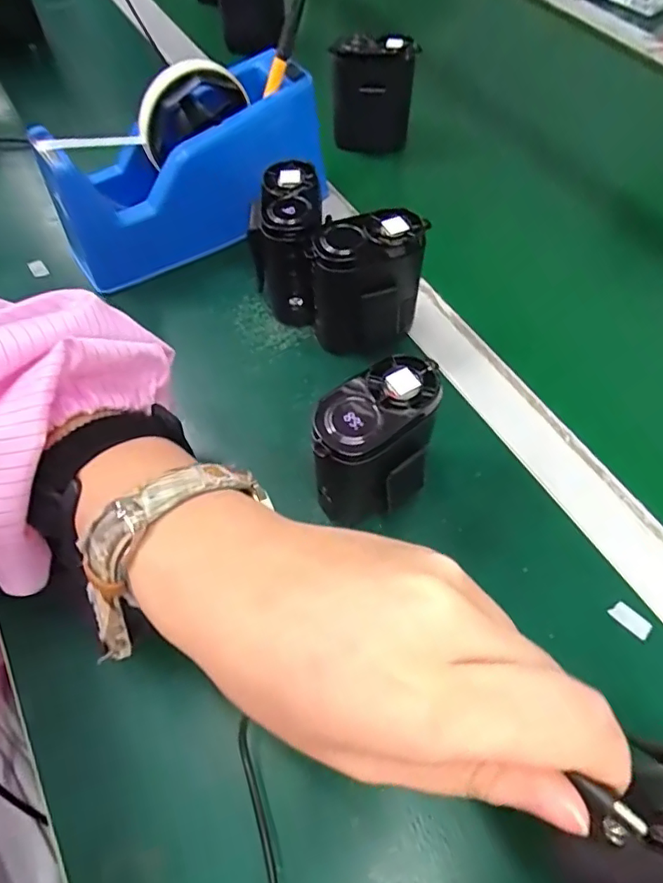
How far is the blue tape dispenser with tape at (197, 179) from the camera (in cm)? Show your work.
Opposite edges: (57, 213), (319, 127)
True size ≈ 20.6 cm
Size in pixels = √((319 − 57)² + (213 − 127)²) = 276 px
Focal length ≈ 550 px
Distance from the camera = focal length × true size ÷ size in pixels = 550 × 20.6 ÷ 276 = 41.1 cm
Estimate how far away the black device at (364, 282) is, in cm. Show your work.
Opposite edges: (370, 212), (370, 355)
True size ≈ 9.1 cm
Size in pixels = 355 − 212 = 143 px
Distance from the camera = focal length × true size ÷ size in pixels = 550 × 9.1 ÷ 143 = 35.0 cm
